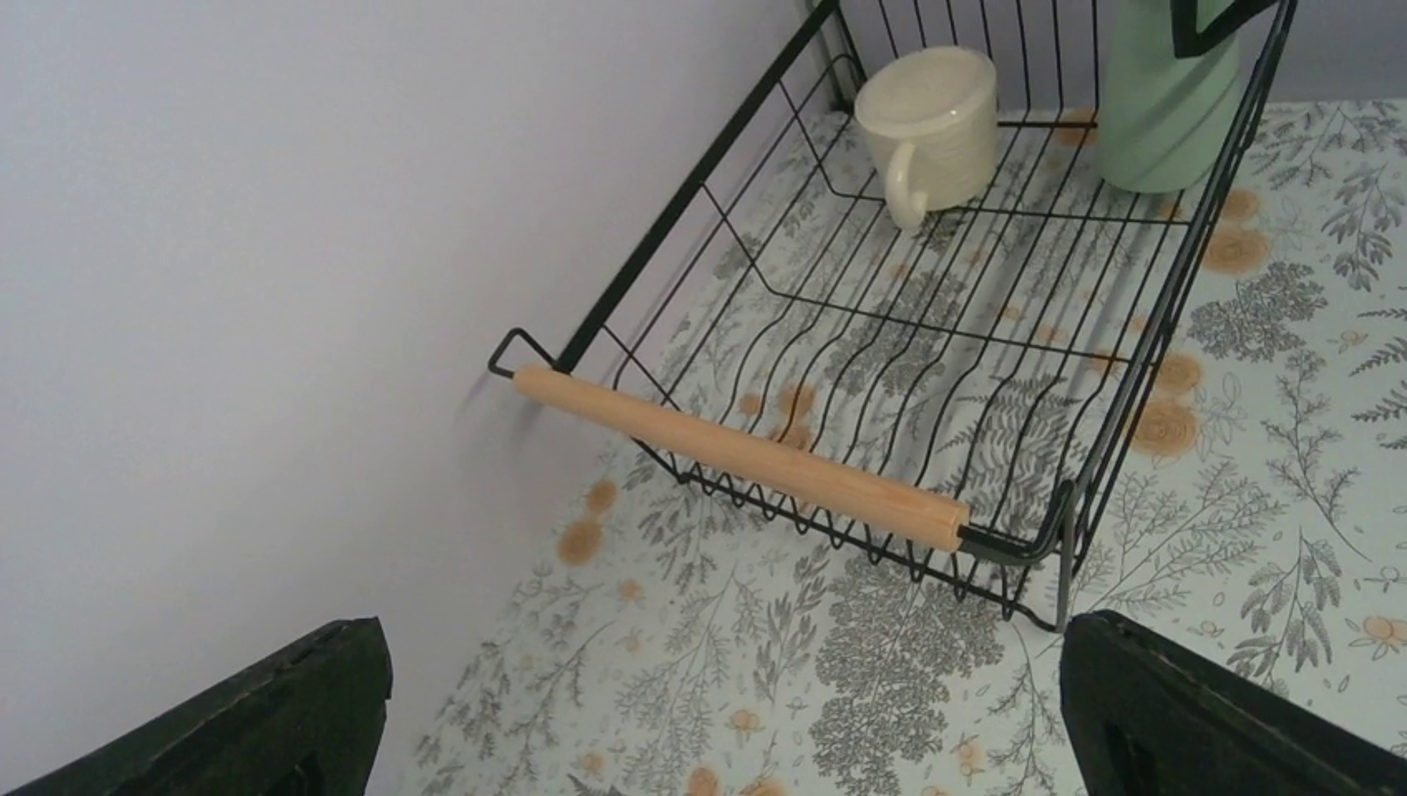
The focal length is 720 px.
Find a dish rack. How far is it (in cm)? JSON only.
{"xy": [944, 352], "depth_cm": 52.0}
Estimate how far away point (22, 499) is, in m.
0.325
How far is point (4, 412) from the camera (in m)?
0.315
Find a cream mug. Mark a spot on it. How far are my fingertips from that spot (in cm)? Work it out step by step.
Where the fingertips would meet: pixel (720, 655), depth ≈ 9.5 cm
Cream mug: pixel (925, 103), depth ≈ 51.7 cm
Ahead = object depth - fingertip depth = 51.7 - 9.5 = 42.2 cm
Right of the fingertips ≈ 15.6 cm
Down from the fingertips ≈ -24.6 cm
Straight-line distance = √(ahead² + right² + down²) = √(42.2² + 15.6² + (-24.6)²) = 51.3 cm
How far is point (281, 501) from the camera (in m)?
0.415
